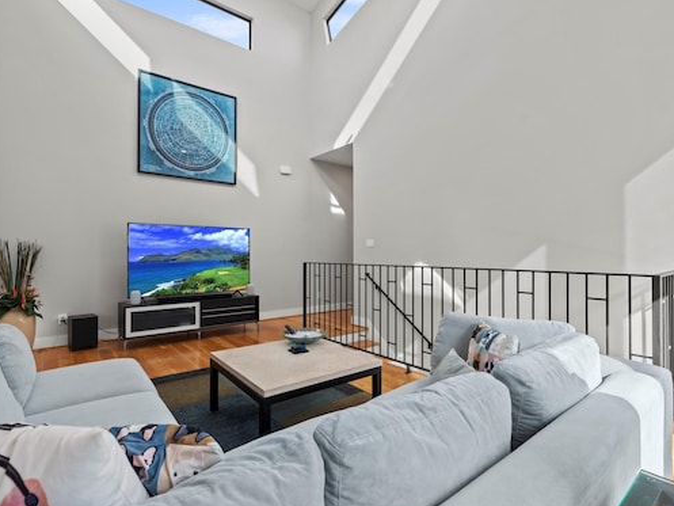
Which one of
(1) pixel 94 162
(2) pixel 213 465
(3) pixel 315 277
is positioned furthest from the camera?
(3) pixel 315 277

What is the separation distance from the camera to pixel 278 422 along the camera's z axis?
7.91ft

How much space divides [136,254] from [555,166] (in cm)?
435

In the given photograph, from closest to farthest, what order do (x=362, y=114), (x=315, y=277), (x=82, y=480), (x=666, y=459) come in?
(x=82, y=480) → (x=666, y=459) → (x=362, y=114) → (x=315, y=277)

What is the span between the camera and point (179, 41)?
4.84 metres

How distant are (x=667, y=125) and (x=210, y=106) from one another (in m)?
4.91

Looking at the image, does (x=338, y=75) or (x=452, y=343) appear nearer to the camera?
(x=452, y=343)

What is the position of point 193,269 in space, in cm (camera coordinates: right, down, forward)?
(-181, 20, 460)

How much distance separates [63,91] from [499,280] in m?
5.12

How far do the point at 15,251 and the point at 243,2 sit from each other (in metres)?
4.49

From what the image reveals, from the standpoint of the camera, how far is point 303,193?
605 centimetres

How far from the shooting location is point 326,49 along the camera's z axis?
19.1 ft

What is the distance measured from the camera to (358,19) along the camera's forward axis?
5.15 m

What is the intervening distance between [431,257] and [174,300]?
10.1 ft

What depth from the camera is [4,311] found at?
330cm

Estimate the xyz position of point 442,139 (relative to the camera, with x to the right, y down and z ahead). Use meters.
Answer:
(1.16, -1.26, 4.07)

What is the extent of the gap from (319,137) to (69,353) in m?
4.37

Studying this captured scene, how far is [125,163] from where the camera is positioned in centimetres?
448

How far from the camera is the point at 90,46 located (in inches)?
166

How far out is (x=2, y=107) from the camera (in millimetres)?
3721

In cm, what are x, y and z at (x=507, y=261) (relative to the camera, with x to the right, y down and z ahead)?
(160, 7, 352)

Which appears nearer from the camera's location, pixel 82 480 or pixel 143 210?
pixel 82 480

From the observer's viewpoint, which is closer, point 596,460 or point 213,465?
point 213,465
